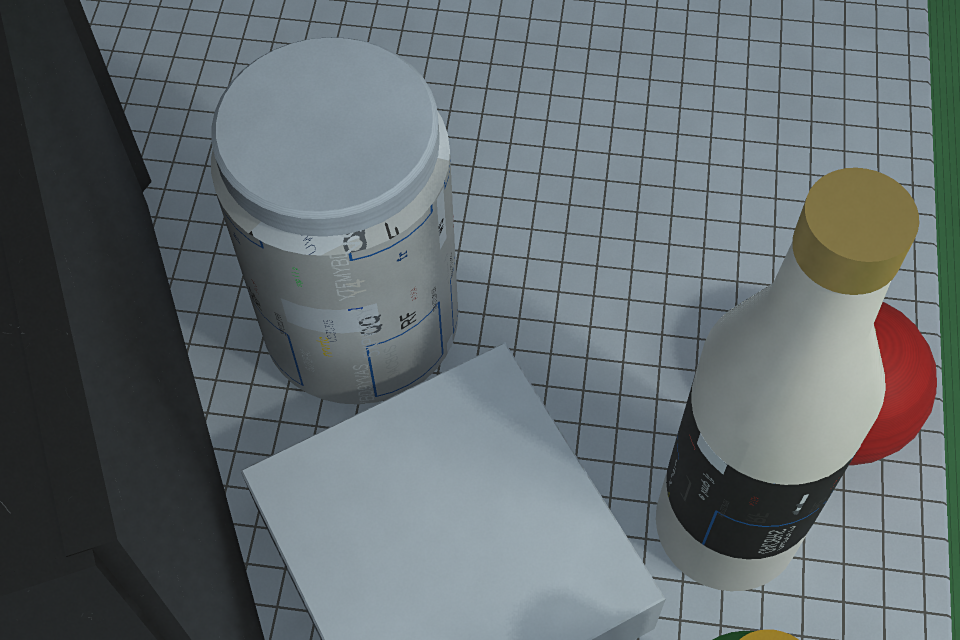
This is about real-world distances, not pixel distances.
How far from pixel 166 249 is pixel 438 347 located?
0.483 ft

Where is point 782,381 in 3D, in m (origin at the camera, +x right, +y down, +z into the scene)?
(0.091, 0.019, 0.396)

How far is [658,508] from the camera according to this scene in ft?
1.773

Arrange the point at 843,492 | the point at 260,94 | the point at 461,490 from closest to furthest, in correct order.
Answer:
the point at 260,94
the point at 461,490
the point at 843,492

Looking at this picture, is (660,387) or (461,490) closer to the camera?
(461,490)

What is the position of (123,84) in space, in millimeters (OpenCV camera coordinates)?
(-181, -120, 666)

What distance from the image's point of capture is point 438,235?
497 mm

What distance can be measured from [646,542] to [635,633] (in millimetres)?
44

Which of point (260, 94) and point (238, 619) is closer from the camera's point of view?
point (238, 619)

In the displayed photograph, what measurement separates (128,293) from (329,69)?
121 mm

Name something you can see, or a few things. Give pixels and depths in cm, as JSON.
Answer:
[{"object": "bottle", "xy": [786, 389], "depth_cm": 39.7}]

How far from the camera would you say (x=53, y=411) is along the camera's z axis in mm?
262

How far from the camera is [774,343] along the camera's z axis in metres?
0.391

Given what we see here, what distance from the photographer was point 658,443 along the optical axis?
0.566 meters

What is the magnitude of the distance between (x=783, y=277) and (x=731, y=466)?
0.088 metres

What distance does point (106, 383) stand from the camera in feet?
0.981

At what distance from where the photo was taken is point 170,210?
628mm

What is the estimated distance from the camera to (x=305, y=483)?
0.515 m
